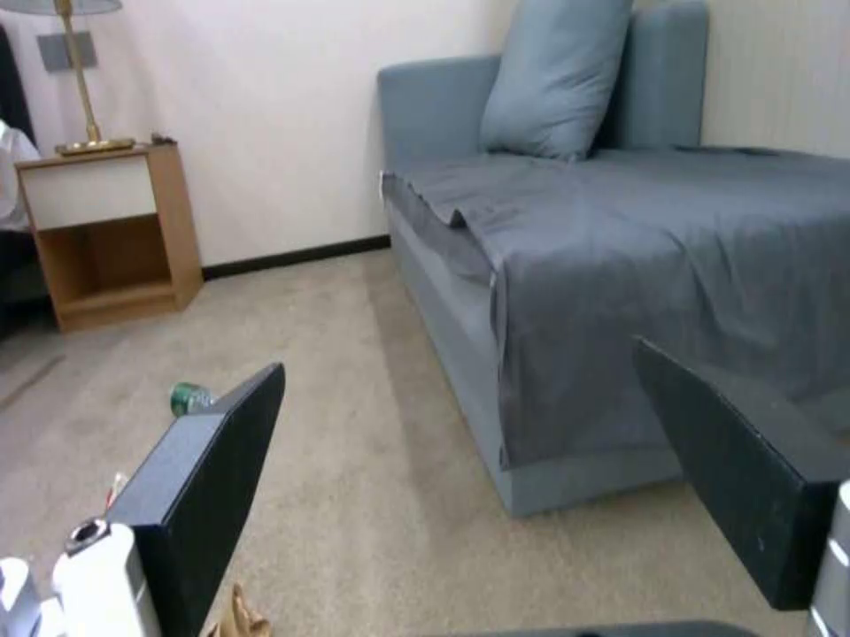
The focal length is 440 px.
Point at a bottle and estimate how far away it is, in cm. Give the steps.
Position in the image: (189, 397)
Edges: (170, 402), (210, 392)
Span in the image = √((210 - 170)² + (402 - 392)²) = 41 px
Actual span ≈ 8.3 cm
Distance from the camera = focal length · actual span / span in the image = 440 · 8.3 / 41 = 89.1 cm
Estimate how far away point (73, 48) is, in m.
1.466
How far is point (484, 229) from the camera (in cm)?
59.4
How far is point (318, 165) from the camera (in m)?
1.863
